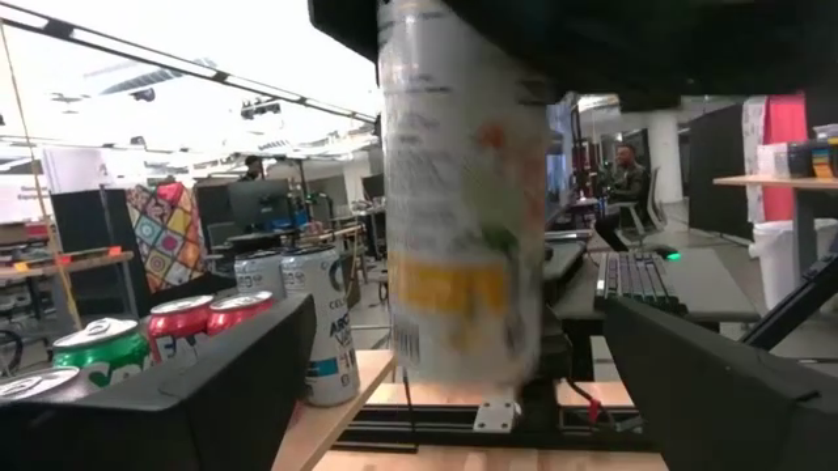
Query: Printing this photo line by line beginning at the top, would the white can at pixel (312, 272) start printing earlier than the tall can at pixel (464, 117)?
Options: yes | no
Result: no
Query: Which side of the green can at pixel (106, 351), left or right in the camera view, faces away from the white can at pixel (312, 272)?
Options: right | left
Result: left
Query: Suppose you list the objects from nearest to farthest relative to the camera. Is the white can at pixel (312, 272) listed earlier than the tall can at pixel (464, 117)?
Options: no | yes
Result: no
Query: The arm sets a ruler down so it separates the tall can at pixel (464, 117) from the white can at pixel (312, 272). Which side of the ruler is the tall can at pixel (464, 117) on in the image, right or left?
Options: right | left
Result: right
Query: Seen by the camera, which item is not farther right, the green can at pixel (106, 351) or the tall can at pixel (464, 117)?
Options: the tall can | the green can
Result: the green can
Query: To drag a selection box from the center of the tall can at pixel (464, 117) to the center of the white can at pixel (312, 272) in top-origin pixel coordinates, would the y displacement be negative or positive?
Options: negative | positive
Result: positive
